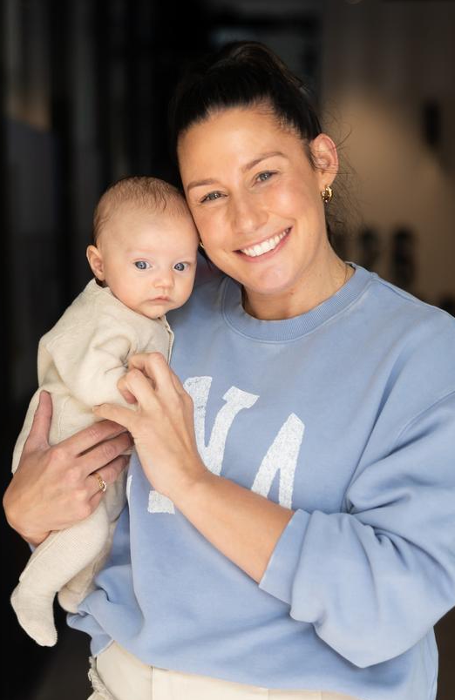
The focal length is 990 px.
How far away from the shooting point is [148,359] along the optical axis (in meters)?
1.34

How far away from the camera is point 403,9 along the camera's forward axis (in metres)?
8.15

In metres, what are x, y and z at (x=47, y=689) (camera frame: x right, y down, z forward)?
(-0.64, 1.21, 3.47)

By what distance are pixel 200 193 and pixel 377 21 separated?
7222 millimetres

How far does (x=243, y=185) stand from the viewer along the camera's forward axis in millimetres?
1435

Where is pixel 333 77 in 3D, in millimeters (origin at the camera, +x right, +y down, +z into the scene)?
(867, -2231, 8132)

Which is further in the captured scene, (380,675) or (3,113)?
(3,113)

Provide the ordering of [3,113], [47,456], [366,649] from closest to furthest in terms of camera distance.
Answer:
[366,649]
[47,456]
[3,113]

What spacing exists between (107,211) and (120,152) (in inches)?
170

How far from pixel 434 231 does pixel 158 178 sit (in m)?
6.86

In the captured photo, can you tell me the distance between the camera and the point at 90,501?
4.84 ft

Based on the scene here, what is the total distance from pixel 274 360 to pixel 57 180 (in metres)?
2.78

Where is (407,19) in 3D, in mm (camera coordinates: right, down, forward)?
(1473, -2707, 8139)

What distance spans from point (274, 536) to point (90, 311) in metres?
0.49

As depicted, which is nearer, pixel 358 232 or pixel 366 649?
pixel 366 649

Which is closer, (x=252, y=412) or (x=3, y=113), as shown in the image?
(x=252, y=412)

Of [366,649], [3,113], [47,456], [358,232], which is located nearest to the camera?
[366,649]

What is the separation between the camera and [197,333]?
158 centimetres

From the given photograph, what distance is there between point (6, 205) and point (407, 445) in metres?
2.18

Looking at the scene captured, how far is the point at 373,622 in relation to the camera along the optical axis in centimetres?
124

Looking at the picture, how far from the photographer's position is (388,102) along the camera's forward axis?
8142mm

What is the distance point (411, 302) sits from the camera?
1411mm

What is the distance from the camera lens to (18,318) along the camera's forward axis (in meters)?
3.35
